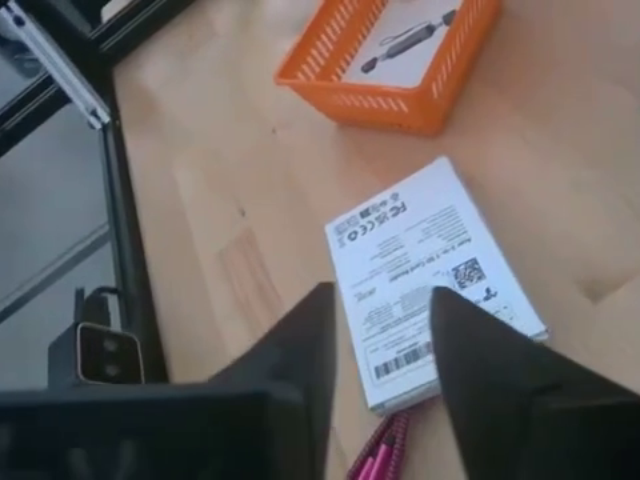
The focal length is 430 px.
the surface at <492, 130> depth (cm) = 25.5
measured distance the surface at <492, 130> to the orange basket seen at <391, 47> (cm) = 10.2
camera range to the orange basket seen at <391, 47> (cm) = 30.5
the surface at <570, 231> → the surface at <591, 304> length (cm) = 3.9
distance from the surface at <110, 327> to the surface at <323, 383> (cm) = 27.8
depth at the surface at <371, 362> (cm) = 19.8
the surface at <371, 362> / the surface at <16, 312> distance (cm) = 199.9
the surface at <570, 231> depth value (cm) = 20.7
